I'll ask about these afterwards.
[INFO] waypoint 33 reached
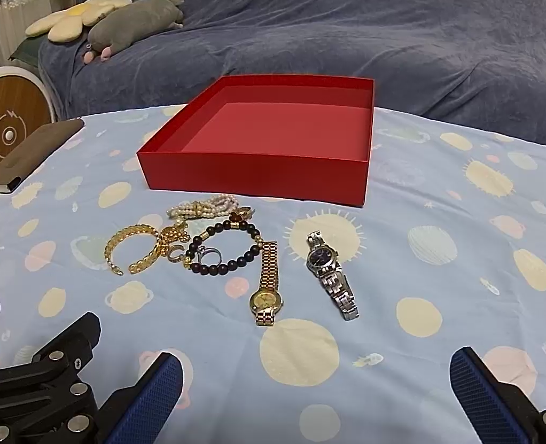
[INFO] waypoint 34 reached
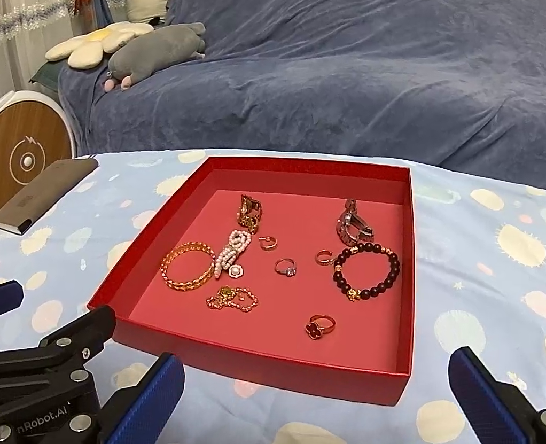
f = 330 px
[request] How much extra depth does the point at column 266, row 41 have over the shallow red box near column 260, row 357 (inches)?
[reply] Approximately 39.4 inches
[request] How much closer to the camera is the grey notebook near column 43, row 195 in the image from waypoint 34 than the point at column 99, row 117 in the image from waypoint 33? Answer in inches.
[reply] 3.5 inches
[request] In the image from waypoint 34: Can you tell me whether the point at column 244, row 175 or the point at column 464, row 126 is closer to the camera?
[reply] The point at column 244, row 175
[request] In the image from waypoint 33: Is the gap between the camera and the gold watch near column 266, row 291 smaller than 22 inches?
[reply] Yes
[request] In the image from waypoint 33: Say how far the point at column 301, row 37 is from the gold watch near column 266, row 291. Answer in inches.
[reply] Approximately 34.3 inches
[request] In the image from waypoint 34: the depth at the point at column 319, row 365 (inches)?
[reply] Approximately 6.8 inches
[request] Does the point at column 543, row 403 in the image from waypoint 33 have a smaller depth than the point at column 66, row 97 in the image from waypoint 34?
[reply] Yes
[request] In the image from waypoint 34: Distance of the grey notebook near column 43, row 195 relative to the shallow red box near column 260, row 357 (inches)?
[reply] Approximately 20.5 inches
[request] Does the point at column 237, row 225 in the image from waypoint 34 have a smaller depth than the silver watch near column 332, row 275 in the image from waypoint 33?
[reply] No
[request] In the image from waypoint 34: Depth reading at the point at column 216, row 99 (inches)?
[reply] Approximately 36.9 inches
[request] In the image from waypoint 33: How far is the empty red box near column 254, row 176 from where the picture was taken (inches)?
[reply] Approximately 12.3 inches
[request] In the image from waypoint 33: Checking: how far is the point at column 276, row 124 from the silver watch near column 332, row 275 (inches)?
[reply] Approximately 10.6 inches
